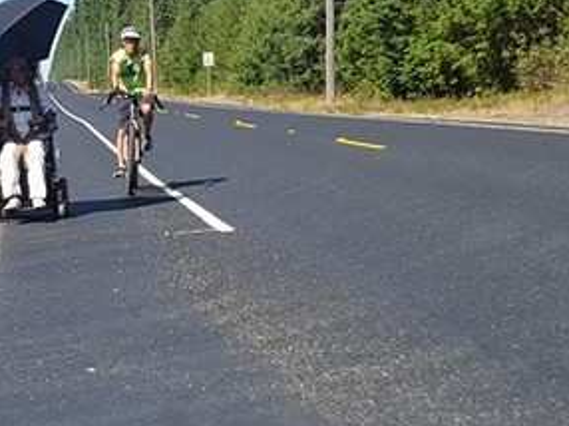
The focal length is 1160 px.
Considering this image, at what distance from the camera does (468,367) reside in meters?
4.97

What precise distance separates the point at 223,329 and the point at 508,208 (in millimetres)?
4360

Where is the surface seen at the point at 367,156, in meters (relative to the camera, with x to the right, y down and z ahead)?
(1.15, -0.79, 16.27)

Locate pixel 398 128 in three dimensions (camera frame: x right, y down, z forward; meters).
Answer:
(2.30, -1.70, 23.61)

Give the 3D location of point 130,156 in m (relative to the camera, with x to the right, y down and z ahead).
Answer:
(-1.73, -0.64, 13.04)

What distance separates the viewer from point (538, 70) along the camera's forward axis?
3492 cm

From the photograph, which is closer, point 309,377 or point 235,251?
point 309,377

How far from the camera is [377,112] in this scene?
121 ft

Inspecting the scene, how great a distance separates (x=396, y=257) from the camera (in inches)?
305

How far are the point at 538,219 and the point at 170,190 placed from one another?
5.65m

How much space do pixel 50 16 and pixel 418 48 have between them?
28.7m

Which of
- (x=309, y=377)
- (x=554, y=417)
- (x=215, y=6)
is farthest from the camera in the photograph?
(x=215, y=6)

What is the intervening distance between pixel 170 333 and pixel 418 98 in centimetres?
3550

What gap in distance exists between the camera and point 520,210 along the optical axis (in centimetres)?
957

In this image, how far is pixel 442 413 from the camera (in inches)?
172

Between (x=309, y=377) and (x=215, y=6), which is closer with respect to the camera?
(x=309, y=377)

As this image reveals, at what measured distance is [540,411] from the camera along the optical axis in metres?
4.29

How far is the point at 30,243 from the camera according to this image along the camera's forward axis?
969 cm

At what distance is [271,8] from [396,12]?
53.8 feet

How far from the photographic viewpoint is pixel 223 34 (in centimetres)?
7179

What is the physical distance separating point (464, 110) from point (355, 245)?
1017 inches

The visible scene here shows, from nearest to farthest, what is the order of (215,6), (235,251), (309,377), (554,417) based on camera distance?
(554,417) → (309,377) → (235,251) → (215,6)
